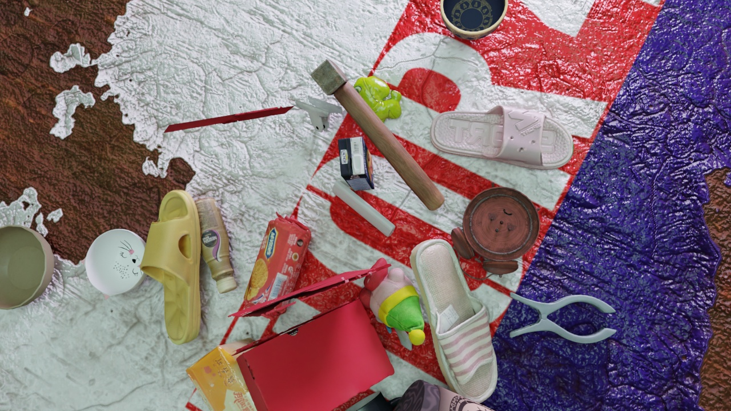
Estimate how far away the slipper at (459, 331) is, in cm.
81.4
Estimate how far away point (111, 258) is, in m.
0.910
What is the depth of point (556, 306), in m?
0.827
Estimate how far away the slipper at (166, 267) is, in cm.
88.4
